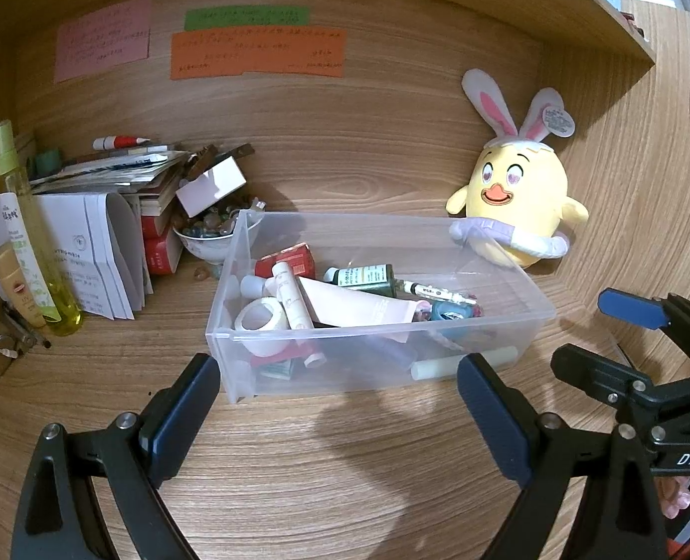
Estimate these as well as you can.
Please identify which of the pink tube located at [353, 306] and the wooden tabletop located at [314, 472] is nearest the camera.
The wooden tabletop.
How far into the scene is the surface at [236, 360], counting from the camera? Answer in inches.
6.9 inches.
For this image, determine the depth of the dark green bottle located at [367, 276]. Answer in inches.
10.2 inches.
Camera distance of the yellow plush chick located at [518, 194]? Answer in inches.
12.5 inches.
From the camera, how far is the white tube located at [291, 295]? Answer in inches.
8.6 inches.
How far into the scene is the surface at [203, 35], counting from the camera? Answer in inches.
9.3 inches.
